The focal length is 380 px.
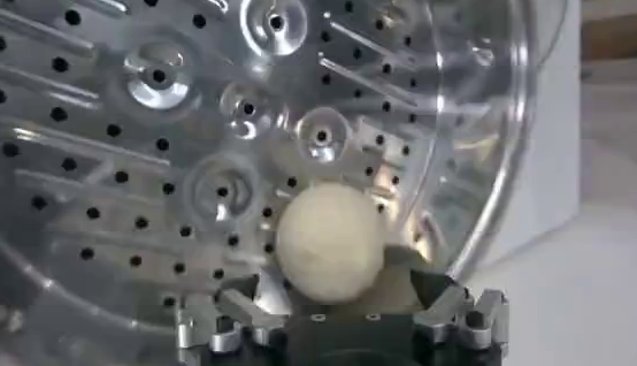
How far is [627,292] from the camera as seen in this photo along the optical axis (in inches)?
18.15

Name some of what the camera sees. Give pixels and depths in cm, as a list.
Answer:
- baozi [328,244]: 21.7 cm

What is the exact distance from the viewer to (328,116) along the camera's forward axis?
24.2 centimetres

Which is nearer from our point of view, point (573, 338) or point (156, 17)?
point (156, 17)

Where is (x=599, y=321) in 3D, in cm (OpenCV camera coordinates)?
(33.2, 16.3, 43.3)

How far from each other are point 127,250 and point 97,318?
0.04 meters

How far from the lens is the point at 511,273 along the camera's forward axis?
541mm

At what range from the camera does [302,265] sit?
0.22m

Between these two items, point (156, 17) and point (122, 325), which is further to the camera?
point (122, 325)

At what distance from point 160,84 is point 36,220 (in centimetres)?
9.3

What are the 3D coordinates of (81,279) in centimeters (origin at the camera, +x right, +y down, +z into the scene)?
(-13.1, 5.3, 20.3)

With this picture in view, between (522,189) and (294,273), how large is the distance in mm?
458

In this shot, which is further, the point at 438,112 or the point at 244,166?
the point at 438,112

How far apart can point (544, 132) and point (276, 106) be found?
47.6 cm

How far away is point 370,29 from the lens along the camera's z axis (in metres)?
0.24

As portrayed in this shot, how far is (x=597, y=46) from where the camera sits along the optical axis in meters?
1.31

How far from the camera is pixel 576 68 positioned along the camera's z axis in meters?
0.54

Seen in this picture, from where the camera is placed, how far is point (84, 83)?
184 millimetres
